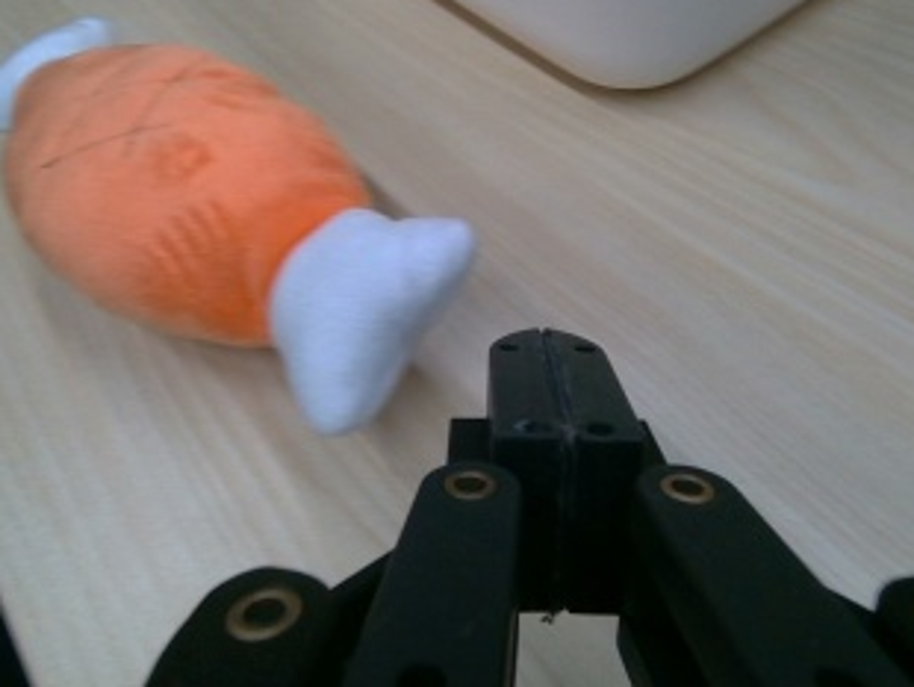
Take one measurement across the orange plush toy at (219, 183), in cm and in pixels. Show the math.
Actual size ≈ 6.4 cm
Opposite edges: (134, 318), (275, 96)
Apparent size = sqrt((275 - 134)^2 + (318 - 96)^2) = 263 px
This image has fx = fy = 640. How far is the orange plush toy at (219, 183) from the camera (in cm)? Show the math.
Distance from the camera = focal length * actual size / apparent size = 640 * 6.4 / 263 = 15.6 cm
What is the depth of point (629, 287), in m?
0.174
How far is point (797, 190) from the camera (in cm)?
18.7
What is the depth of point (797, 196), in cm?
18.6
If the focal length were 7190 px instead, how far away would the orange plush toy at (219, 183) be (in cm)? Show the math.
Distance from the camera = focal length * actual size / apparent size = 7190 * 6.4 / 263 = 175.0 cm
